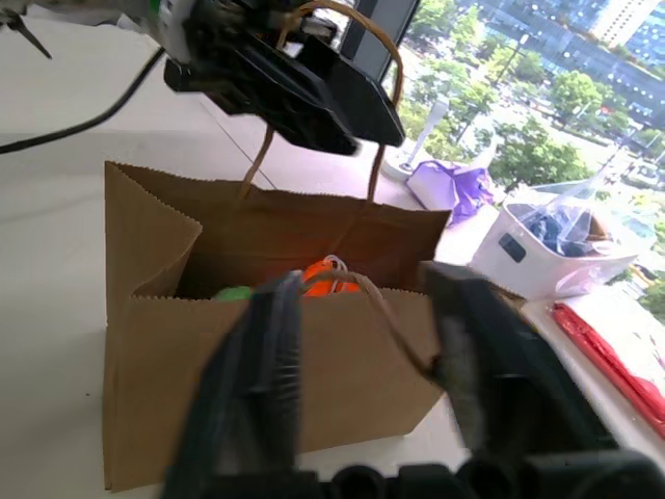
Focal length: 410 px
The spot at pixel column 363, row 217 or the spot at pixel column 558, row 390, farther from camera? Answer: the spot at pixel column 363, row 217
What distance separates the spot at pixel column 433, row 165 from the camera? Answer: ~611 mm
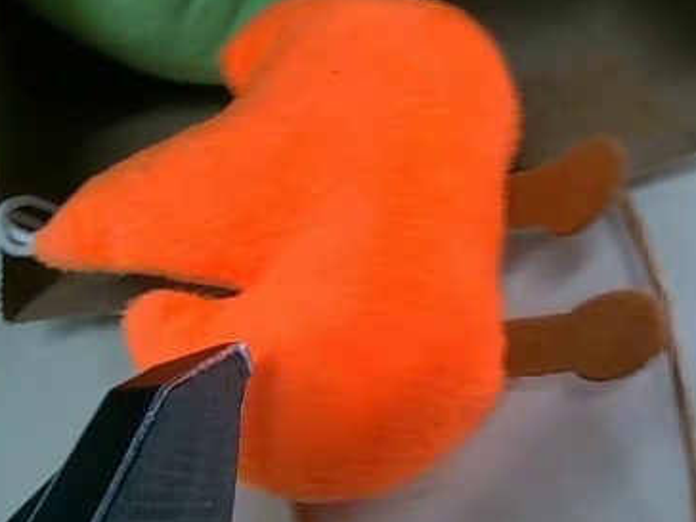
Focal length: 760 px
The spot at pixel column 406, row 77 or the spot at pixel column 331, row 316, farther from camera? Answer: the spot at pixel column 406, row 77
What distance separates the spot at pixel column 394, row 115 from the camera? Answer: ~138 mm
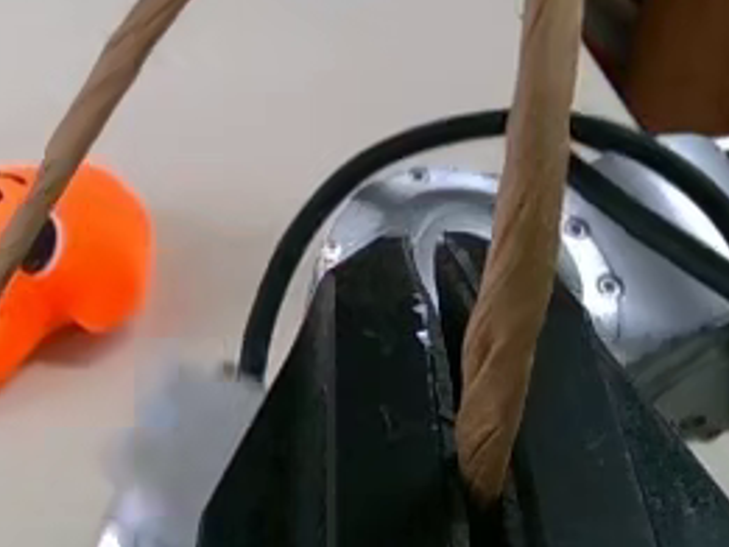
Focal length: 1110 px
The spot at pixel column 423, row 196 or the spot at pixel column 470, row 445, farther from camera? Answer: the spot at pixel column 423, row 196
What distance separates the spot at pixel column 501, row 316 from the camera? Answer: ~68 mm
